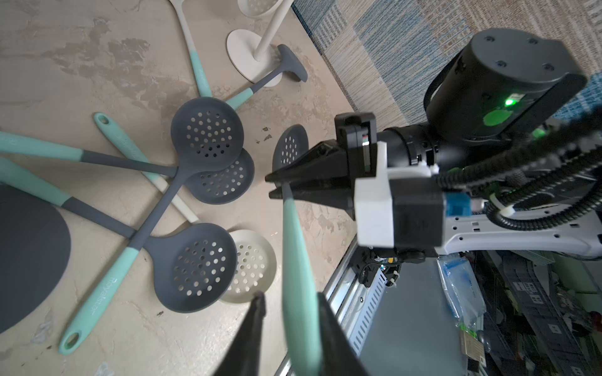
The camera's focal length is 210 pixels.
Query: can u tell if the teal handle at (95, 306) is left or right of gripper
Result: left
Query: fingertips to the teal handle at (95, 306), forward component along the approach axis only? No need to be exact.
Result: 0.08 metres
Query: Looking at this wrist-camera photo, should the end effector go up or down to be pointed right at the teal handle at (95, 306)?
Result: down
